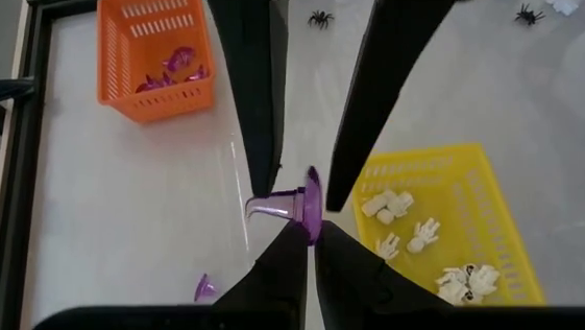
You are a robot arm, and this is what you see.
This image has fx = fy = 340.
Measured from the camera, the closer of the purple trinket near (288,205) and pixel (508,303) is the purple trinket near (288,205).
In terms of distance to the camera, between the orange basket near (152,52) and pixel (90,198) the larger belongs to the orange basket near (152,52).
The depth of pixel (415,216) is 30.3 cm.
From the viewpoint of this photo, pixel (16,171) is 32.7 cm away.
